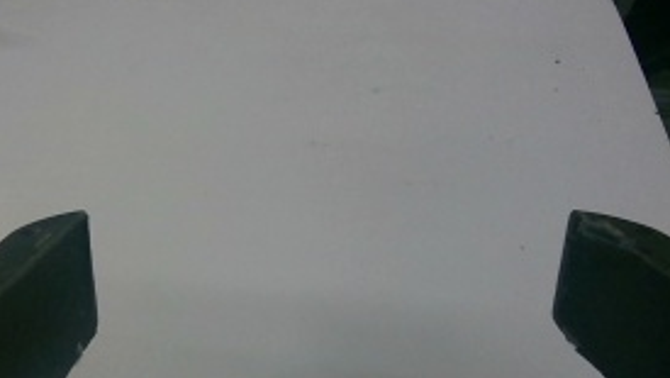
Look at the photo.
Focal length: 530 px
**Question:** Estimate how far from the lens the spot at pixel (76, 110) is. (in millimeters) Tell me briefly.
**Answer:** The camera is 286 millimeters from the spot at pixel (76, 110).

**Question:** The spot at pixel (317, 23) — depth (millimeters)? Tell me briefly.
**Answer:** The spot at pixel (317, 23) sits about 335 millimeters away.

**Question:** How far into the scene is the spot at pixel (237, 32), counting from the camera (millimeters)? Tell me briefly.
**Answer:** 331 millimeters from the camera.

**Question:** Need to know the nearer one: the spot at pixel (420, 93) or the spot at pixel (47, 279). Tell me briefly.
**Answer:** The spot at pixel (47, 279) is in front.

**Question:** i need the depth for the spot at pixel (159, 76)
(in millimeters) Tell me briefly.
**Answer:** About 305 millimeters.

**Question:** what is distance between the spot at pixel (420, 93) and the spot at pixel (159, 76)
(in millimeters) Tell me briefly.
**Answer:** 150 millimeters

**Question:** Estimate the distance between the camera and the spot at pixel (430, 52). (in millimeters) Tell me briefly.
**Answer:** Somewhere near 312 millimeters.

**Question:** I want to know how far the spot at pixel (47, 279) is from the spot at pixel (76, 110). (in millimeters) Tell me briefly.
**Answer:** It's about 245 millimeters.

